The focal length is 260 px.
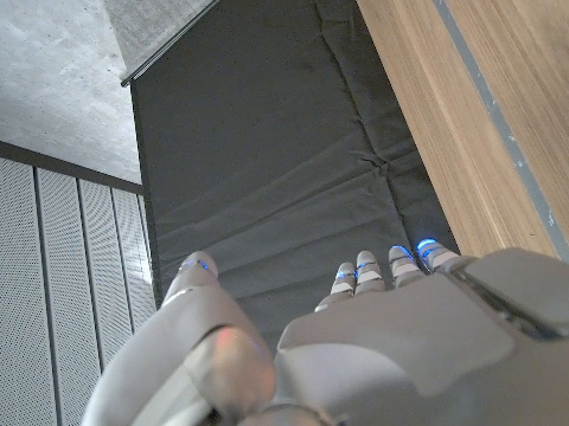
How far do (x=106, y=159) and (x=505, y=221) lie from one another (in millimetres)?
1873

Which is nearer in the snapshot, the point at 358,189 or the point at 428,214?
the point at 428,214

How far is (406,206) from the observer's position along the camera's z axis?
0.577 metres

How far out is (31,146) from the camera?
1375mm

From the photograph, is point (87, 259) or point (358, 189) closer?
point (358, 189)

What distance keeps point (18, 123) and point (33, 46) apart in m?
0.441

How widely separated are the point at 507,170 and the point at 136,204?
81.26 inches

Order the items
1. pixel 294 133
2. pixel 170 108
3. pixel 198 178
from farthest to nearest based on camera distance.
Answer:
pixel 170 108 > pixel 198 178 > pixel 294 133

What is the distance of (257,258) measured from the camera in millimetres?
738

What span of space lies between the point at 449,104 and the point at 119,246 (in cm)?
183.0

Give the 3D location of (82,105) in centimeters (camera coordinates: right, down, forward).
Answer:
(-89.4, -43.4, 123.4)

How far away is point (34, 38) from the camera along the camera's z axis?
949mm

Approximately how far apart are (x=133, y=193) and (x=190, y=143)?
123.3 cm

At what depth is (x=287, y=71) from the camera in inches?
30.33

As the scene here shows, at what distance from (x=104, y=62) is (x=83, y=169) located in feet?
2.626

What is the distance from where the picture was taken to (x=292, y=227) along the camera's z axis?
0.703m

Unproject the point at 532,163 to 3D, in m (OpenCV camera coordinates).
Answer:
(0.204, -0.037, 0.208)

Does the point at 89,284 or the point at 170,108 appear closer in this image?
the point at 170,108

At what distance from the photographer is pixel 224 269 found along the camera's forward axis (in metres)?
0.779

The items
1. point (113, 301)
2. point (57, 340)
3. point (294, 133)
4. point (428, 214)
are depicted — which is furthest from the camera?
point (113, 301)

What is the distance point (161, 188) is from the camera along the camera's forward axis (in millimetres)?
943

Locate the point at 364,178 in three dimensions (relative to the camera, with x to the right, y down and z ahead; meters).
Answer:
(0.193, -0.076, 0.627)

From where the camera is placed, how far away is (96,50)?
1034 millimetres
